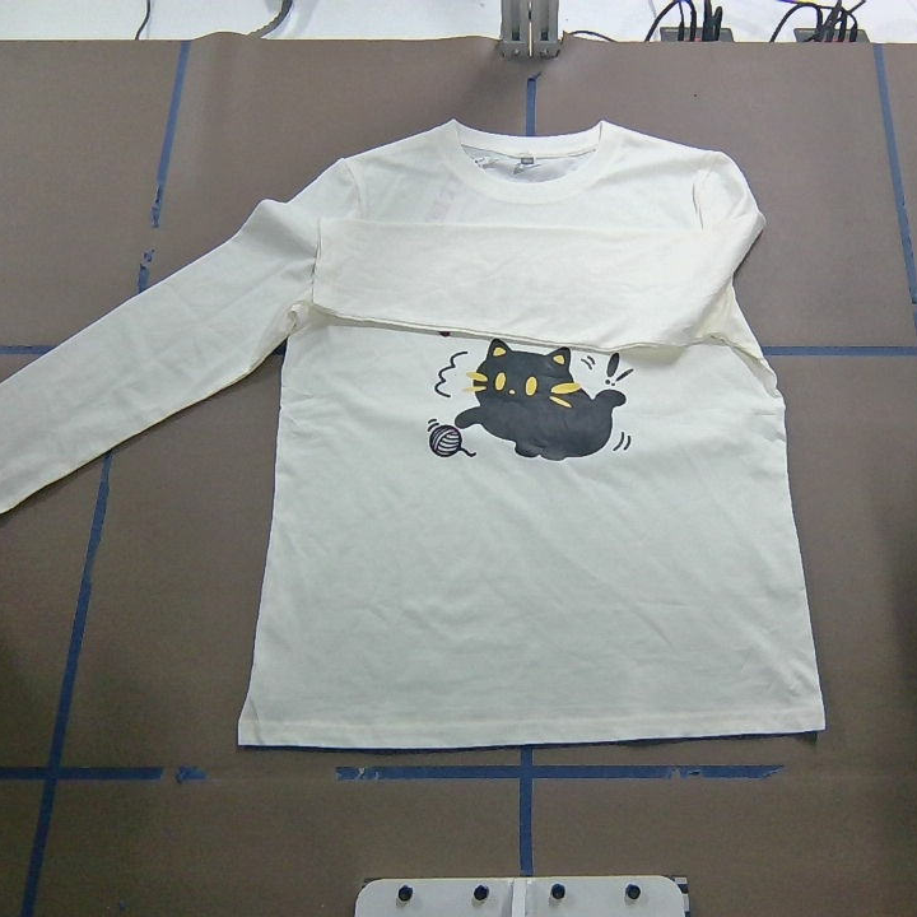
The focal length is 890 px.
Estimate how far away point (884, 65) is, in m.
1.033
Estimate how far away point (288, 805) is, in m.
0.744
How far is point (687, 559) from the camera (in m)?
0.821
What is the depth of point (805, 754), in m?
0.764
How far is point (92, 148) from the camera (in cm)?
97.9
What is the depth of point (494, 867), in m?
0.731
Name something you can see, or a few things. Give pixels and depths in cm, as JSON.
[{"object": "aluminium frame post", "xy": [529, 28], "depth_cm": 99.0}, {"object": "white pillar with base", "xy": [522, 895], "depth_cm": 69.8}]
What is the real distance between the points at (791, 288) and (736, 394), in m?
0.141
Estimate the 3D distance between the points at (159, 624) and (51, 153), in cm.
55.3
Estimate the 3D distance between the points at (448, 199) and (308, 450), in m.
0.313
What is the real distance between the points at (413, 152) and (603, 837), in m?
0.721
